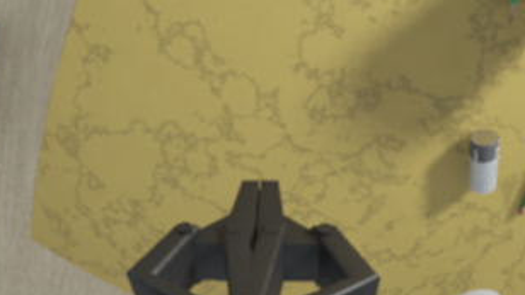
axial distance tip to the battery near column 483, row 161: 134 mm
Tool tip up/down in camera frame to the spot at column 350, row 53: up
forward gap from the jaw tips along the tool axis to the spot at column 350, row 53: 162 mm
